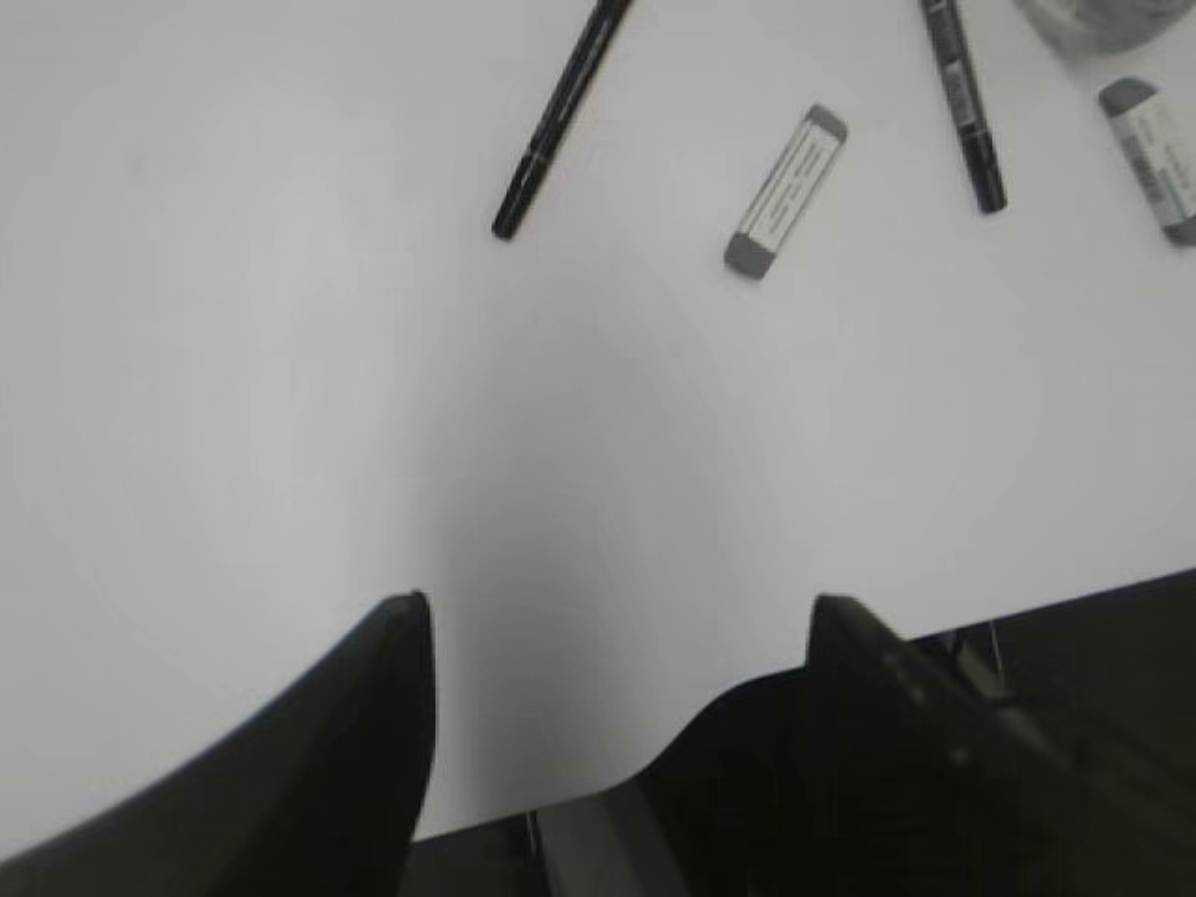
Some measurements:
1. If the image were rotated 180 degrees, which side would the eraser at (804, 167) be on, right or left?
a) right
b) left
b) left
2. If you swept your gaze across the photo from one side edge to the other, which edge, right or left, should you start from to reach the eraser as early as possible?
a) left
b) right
b) right
